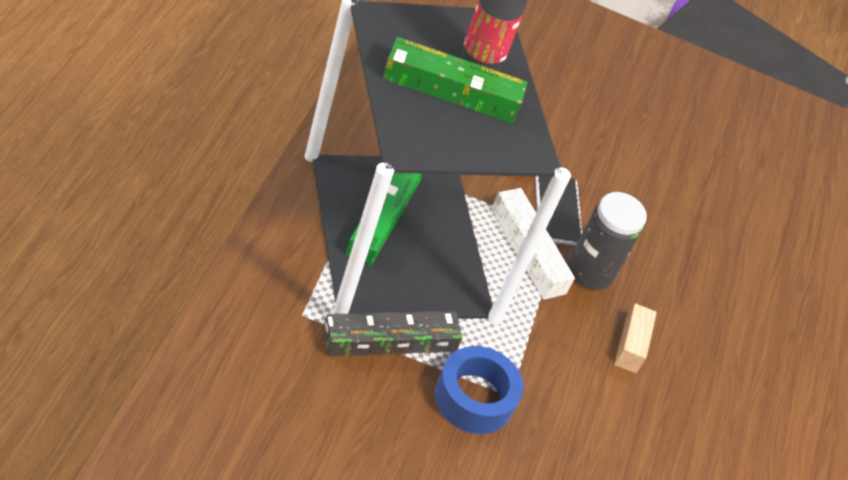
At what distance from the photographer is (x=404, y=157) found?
162.5 cm

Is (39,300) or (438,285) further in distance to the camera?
(39,300)

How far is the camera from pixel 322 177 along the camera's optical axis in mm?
2004

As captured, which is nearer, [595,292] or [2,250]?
[595,292]

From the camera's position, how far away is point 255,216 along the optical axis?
1932 mm

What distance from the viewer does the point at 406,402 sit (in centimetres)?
178.6

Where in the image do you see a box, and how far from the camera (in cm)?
(392,333), 180.8 cm

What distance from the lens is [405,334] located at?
1.812m

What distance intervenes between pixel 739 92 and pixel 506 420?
928mm

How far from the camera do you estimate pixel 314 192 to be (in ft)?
6.529

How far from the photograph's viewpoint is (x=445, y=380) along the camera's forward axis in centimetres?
176.5

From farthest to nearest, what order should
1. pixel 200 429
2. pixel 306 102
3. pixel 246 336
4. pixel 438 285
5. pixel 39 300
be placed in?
pixel 306 102, pixel 39 300, pixel 438 285, pixel 246 336, pixel 200 429

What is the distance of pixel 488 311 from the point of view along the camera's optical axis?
1.913m

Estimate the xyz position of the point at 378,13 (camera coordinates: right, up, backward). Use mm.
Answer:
(-63, 314, -1788)

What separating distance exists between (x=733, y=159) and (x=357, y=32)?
828 millimetres

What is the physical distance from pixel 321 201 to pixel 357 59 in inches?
13.46

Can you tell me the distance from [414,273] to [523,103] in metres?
0.333

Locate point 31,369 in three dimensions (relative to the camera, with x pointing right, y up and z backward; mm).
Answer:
(-771, -255, -2538)
